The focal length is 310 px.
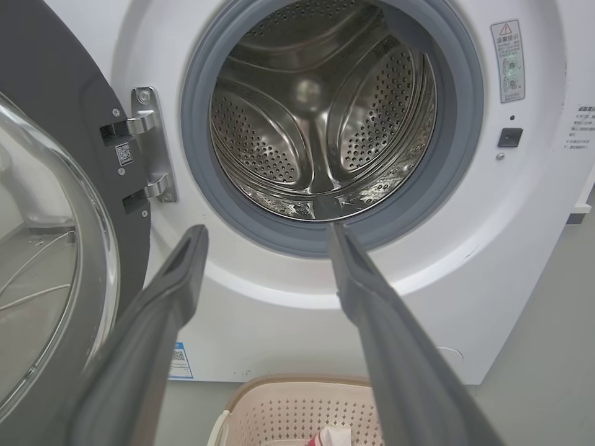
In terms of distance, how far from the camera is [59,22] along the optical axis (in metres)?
0.217

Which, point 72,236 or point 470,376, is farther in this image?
point 470,376

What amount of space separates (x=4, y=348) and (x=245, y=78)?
0.622 m

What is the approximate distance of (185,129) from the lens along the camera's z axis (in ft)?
1.135

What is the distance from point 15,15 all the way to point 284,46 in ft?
1.721

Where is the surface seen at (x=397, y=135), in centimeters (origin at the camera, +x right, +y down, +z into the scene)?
(24.0, -21.2, 75.1)

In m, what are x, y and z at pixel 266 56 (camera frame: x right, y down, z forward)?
(-0.066, -0.357, 0.639)

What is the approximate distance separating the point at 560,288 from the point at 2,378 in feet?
3.675

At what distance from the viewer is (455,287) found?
0.450m

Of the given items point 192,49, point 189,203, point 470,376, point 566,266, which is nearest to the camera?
point 192,49

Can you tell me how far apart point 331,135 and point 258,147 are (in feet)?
0.598

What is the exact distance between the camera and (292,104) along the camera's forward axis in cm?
70.3

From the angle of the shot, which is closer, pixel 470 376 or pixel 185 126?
pixel 185 126

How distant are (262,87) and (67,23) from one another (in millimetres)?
443

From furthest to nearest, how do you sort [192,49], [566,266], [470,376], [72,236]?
[566,266]
[470,376]
[192,49]
[72,236]

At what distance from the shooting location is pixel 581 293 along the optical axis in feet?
2.674

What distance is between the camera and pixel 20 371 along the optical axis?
9.75 inches

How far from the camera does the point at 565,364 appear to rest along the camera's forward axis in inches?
25.33

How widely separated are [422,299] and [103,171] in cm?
44.3

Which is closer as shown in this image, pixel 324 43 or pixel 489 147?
pixel 489 147

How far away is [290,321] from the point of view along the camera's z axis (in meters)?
0.486

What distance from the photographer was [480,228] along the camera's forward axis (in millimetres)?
416

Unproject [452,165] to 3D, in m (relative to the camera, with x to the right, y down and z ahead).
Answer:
(0.186, -0.070, 0.377)
